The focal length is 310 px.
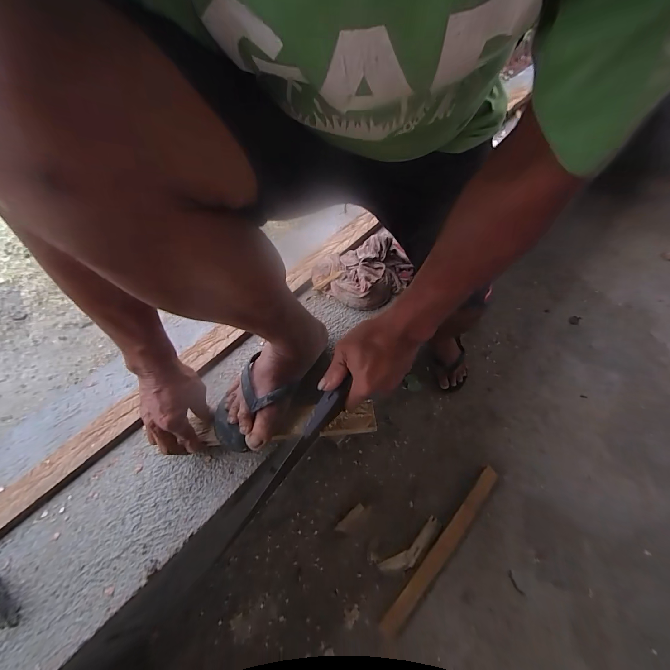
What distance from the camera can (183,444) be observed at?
0.421 m

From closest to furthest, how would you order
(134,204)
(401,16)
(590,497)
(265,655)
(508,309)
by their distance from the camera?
(401,16), (134,204), (265,655), (590,497), (508,309)

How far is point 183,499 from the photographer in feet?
1.378

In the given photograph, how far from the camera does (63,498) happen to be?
0.428 m

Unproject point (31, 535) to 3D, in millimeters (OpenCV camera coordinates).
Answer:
(-397, 263, 403)

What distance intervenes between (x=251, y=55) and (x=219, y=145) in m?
0.052

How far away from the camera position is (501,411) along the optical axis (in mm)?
934

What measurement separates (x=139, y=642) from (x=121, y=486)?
0.558 m

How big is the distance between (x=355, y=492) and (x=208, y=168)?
84.2cm

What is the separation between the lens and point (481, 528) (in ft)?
2.528

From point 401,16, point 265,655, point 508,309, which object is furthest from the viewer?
point 508,309

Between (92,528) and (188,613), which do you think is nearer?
(92,528)

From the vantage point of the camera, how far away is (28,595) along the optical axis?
1.202 ft

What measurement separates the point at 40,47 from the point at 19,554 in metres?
0.552

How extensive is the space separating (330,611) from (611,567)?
0.645 m

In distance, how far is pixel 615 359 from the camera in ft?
3.465

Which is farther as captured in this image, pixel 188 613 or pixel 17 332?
pixel 17 332

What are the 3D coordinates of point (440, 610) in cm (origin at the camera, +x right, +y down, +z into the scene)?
(23.6, 61.8, 68.9)

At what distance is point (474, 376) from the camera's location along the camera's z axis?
1.023 metres

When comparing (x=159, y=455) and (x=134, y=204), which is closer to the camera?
(x=134, y=204)

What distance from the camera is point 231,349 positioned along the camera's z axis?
1.805 ft

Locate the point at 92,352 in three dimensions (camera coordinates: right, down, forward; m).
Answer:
(-1.024, 0.076, 1.298)

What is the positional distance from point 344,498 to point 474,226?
0.773 m
